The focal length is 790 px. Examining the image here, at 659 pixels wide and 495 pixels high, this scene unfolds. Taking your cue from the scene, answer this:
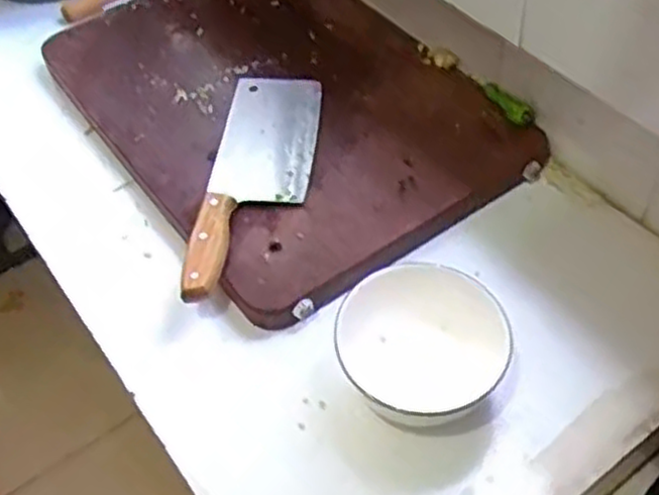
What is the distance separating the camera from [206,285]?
656mm

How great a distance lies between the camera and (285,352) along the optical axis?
667 mm

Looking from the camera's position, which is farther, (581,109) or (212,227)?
(581,109)

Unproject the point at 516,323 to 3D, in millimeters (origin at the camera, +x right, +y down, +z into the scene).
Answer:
(162, 66, 679)

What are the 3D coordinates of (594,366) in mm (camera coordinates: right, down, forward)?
(223, 100, 659)

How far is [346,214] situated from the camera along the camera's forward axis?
72.8 centimetres

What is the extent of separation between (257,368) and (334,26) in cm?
46.7

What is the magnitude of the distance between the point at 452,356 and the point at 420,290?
65mm

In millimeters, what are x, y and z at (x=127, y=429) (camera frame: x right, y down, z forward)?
(-389, 351, 1529)

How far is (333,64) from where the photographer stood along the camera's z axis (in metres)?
0.901

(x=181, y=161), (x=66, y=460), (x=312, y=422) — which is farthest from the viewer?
(x=66, y=460)

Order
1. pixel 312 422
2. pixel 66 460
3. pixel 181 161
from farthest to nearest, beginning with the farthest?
pixel 66 460
pixel 181 161
pixel 312 422

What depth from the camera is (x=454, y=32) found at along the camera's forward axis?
0.848 m

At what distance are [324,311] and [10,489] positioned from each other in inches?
40.59

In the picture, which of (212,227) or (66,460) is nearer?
(212,227)

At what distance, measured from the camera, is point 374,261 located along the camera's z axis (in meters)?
0.693

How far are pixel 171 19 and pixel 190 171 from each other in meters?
0.230

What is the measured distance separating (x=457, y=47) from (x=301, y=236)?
0.300 m

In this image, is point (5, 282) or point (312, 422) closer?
point (312, 422)

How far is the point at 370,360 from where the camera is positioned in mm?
642

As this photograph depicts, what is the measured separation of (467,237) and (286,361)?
0.209m

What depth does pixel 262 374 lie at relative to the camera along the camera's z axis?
0.659 meters

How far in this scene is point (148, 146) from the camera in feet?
2.788
